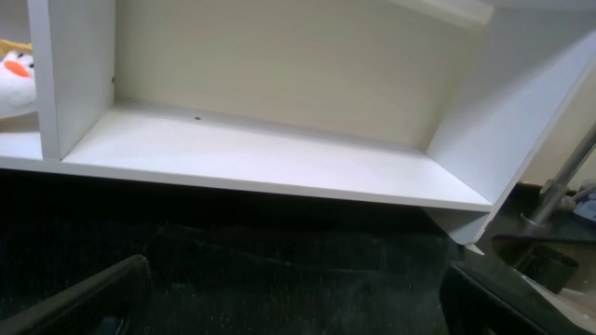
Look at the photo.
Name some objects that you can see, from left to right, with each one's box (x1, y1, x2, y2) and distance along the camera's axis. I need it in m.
1. white shelf: [0, 114, 42, 160]; 0.272 m
2. white shelf: [63, 104, 492, 211]; 0.354 m
3. metal faucet: [522, 123, 596, 227]; 0.582 m

